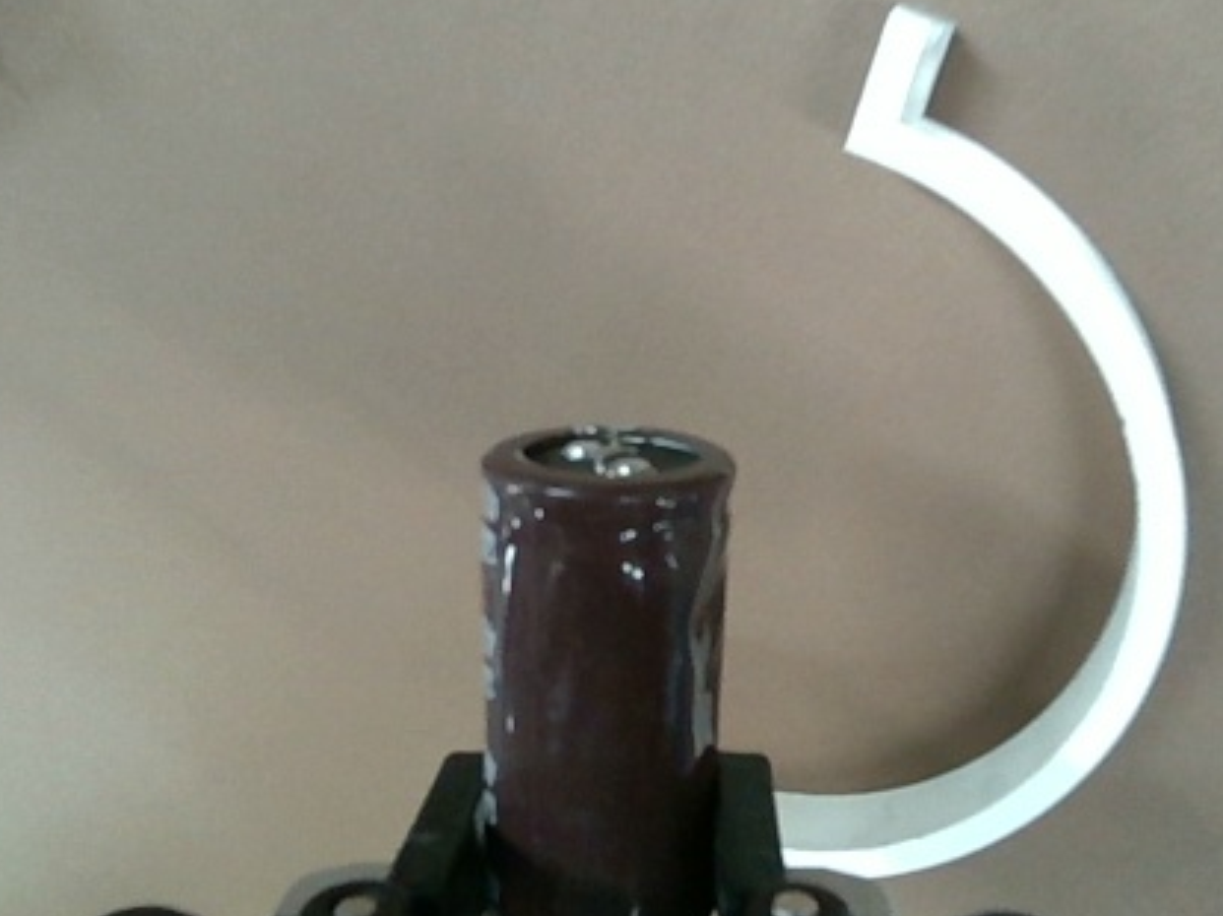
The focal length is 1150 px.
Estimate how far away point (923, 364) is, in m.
0.234
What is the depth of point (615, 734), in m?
0.126
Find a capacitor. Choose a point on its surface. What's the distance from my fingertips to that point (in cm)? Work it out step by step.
Where the fingertips would meet: at (602, 859), depth ≈ 16.4 cm
Capacitor: at (610, 518), depth ≈ 12.0 cm
Ahead = object depth − fingertip depth = 12.0 − 16.4 = -4.4 cm
Right of the fingertips ≈ 0.4 cm
Down from the fingertips ≈ -5.3 cm
Distance = √(ahead² + right² + down²) = √((-4.4)² + 0.4² + (-5.3)²) = 6.9 cm
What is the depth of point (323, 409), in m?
0.291
